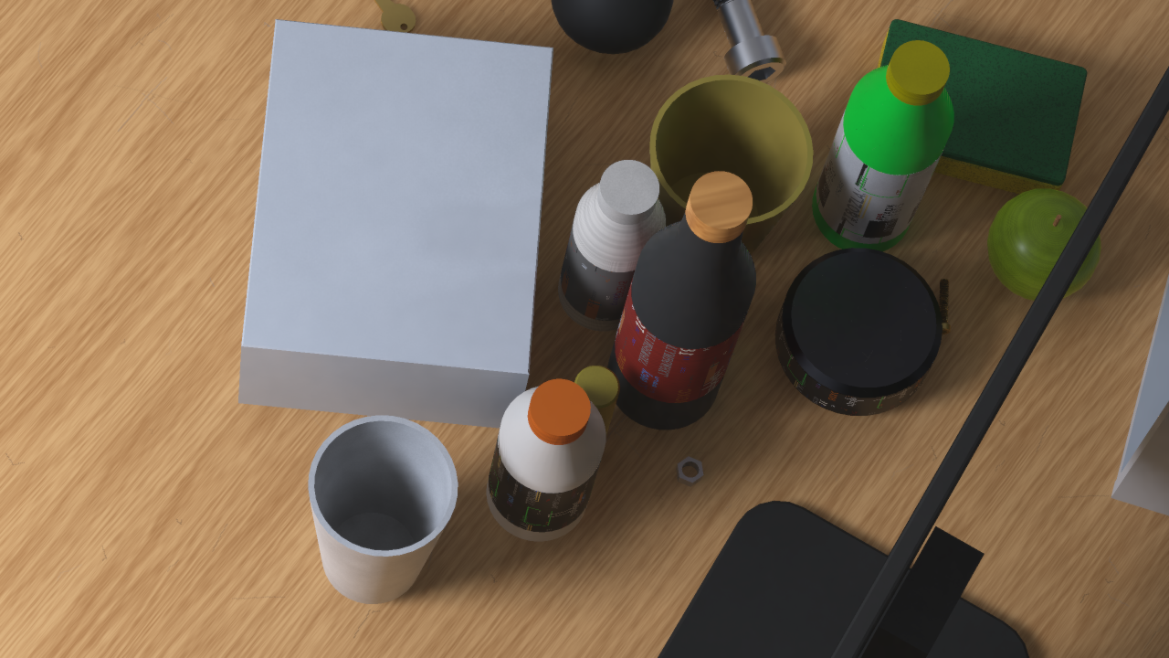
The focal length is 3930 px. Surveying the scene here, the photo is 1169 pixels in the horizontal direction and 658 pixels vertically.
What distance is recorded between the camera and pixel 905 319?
2064 millimetres

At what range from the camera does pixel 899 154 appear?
6.559 ft

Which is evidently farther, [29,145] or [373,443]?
[29,145]

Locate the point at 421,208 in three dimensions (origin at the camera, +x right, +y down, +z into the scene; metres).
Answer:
(-0.083, -0.061, 2.009)

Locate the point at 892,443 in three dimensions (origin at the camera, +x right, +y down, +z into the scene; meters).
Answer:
(0.163, 0.060, 2.075)

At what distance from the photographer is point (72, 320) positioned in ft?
6.74

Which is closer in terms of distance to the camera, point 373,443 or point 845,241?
point 373,443

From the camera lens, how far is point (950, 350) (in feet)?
6.88

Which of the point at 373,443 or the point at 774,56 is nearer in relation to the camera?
the point at 373,443

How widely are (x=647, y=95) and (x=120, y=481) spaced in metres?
0.36

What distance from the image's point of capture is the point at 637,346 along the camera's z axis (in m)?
1.99

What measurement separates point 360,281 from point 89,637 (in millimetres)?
226

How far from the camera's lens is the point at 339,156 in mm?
2015

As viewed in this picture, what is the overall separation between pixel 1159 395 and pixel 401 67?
17.26 inches

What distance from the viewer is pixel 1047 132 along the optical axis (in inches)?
83.51

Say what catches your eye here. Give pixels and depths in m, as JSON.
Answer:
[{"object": "sponge", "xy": [1002, 110], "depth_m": 2.123}]

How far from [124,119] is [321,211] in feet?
0.52

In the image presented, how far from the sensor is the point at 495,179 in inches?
79.50
